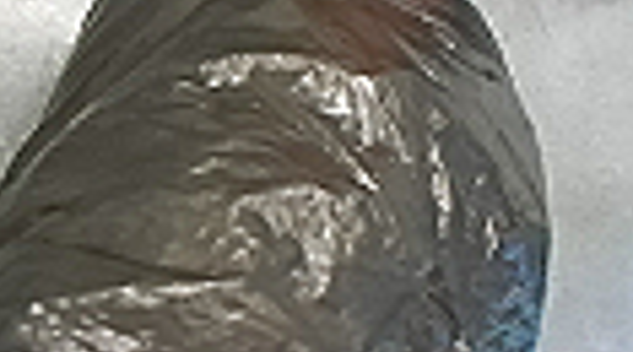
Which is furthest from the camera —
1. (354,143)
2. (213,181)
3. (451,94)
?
(451,94)

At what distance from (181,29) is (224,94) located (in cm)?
4.3

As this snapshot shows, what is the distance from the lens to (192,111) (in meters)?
0.129

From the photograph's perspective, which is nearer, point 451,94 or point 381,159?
point 381,159

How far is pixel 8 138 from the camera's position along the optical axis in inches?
11.46

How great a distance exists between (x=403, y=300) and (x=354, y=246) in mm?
28

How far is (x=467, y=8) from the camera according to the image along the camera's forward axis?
25.0 centimetres

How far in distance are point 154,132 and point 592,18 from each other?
921mm

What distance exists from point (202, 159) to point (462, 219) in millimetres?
103

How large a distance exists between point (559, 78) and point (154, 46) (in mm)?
746

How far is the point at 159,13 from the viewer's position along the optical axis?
17.8 centimetres

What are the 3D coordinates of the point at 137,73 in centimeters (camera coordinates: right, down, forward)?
(-5.5, -3.2, 15.0)

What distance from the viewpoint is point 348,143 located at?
0.466ft

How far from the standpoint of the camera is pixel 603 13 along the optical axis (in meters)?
0.893

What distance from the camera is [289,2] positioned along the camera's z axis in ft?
0.553

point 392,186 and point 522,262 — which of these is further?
point 522,262

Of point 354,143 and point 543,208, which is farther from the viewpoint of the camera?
point 543,208

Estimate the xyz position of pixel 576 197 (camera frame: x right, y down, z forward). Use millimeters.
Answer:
(392, 34, 779)

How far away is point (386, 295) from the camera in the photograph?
0.136 metres

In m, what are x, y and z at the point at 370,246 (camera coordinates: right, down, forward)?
(0.014, 0.019, 0.132)

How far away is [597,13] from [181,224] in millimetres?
963

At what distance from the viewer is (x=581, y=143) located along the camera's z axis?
0.806 metres

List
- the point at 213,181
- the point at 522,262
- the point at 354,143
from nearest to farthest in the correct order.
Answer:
1. the point at 213,181
2. the point at 354,143
3. the point at 522,262
